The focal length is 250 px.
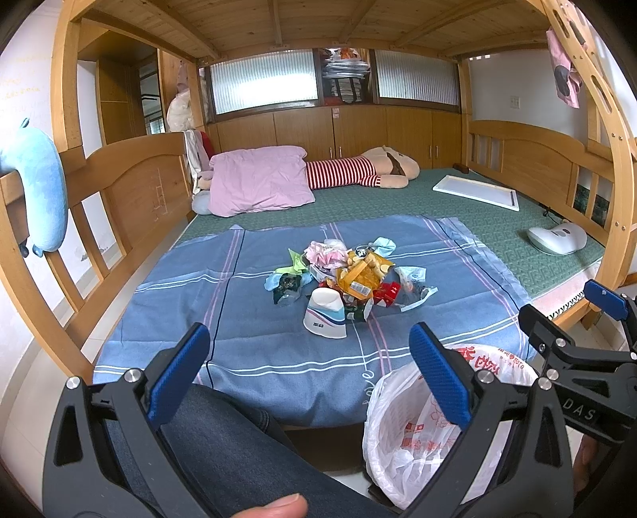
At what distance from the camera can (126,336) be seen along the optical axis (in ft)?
1.507

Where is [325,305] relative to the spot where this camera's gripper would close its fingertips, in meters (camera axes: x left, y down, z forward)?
(-0.030, 0.048, 0.285)

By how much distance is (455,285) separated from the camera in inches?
20.43

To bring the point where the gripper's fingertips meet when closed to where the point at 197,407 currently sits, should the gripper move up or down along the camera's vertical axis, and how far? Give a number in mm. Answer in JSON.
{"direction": "down", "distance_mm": 139}

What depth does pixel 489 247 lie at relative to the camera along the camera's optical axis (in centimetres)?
64.0

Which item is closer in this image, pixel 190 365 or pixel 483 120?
pixel 190 365

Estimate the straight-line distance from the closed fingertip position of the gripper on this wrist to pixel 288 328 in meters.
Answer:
0.367

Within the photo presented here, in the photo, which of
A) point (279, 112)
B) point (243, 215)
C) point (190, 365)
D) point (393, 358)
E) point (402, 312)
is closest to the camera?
point (190, 365)

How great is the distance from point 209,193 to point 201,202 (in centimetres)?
6.3

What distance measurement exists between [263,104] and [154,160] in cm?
94.0

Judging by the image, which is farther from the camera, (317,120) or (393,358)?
(317,120)

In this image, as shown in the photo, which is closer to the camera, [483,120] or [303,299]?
[303,299]

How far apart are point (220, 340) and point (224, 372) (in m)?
0.103

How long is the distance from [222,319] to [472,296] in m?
0.582

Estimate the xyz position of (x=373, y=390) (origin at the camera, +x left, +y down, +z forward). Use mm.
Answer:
(-102, 210, 334)

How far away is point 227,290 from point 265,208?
1.862ft

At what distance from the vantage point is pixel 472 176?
139.5 cm

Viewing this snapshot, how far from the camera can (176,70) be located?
4.142 ft

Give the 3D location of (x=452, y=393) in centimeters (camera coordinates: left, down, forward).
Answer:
(-5.3, 5.0, 6.8)

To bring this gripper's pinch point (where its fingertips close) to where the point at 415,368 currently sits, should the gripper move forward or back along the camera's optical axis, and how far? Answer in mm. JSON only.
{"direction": "forward", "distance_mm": 191}

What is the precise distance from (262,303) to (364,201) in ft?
2.448

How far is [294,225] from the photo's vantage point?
916 mm

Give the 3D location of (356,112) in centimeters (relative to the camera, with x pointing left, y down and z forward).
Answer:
(-32.8, -97.0, 142.9)

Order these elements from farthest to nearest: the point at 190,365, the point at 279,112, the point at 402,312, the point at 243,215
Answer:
the point at 279,112 > the point at 243,215 > the point at 402,312 > the point at 190,365

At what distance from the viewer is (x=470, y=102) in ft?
4.249

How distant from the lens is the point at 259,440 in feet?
0.730

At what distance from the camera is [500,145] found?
1132mm
